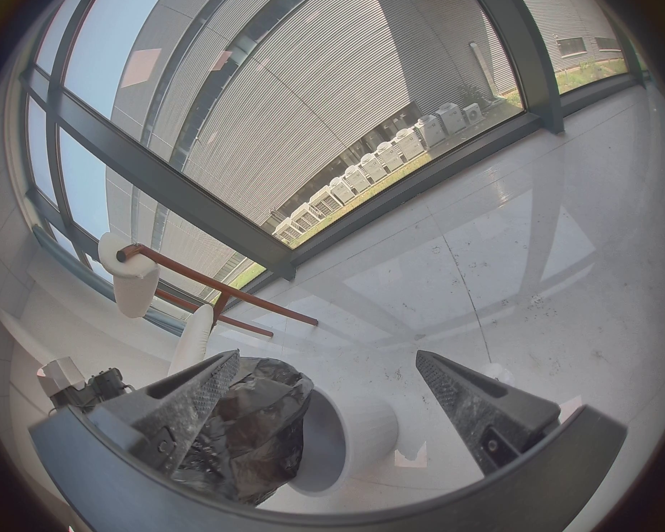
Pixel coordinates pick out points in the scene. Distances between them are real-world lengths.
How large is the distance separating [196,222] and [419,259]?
2.606ft

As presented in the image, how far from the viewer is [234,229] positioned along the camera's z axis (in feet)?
2.31

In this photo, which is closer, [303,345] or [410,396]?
[410,396]

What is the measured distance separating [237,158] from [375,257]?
622 mm

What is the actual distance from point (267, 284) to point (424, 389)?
1.07m

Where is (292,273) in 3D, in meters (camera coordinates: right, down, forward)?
(-0.206, 0.038, 0.950)

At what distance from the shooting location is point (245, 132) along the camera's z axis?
19.67 inches

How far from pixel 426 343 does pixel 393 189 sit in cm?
52.4

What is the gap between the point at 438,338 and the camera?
15.58 inches

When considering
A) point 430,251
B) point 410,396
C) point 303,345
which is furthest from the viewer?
point 303,345

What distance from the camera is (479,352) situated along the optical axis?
1.034 ft

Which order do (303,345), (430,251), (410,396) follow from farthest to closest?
1. (303,345)
2. (430,251)
3. (410,396)

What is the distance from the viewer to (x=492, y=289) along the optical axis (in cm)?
34.6

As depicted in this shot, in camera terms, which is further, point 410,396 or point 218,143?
point 218,143

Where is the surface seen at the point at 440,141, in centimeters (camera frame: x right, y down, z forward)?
(35.9, -40.9, 49.0)

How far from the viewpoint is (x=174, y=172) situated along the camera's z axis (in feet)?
1.76

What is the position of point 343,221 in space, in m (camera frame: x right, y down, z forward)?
(0.048, -0.189, 0.778)

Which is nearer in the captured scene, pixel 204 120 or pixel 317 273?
pixel 204 120

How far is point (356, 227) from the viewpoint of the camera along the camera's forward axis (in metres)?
0.76

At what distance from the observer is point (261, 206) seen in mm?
757

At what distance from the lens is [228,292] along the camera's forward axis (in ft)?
1.59

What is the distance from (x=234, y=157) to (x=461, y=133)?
796 millimetres

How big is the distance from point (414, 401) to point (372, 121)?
77.9cm
